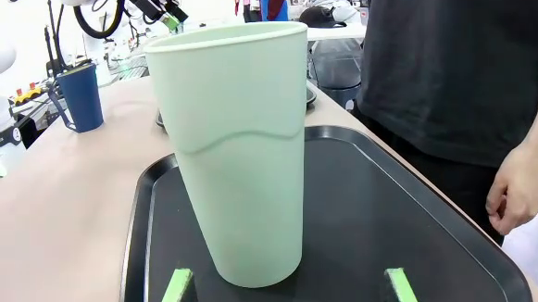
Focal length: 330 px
Q1. Depth of the blue mug from the viewer?
Options: 945 mm | 503 mm | 268 mm | 1775 mm
A1. 503 mm

Q2. 50 mm wide hole, the tall mint-green tumbler pass or not
Options: No | Yes
A2. No

Q3. Quick one: depth of the tall mint-green tumbler?
Options: 302 mm | 160 mm | 568 mm | 85 mm
A3. 160 mm

